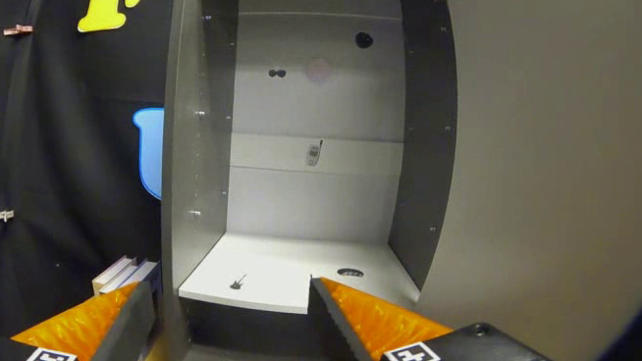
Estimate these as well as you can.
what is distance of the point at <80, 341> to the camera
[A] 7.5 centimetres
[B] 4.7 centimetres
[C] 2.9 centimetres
A
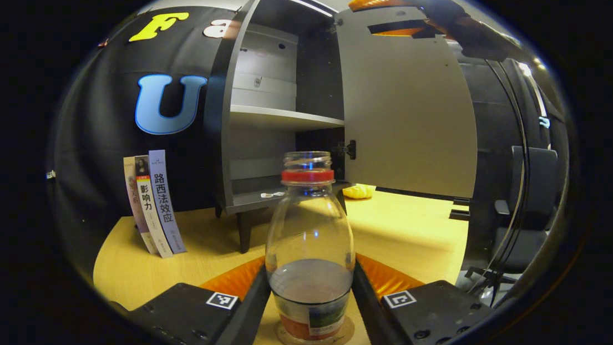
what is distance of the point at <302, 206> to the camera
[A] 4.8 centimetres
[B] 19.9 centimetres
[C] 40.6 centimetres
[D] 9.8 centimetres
D
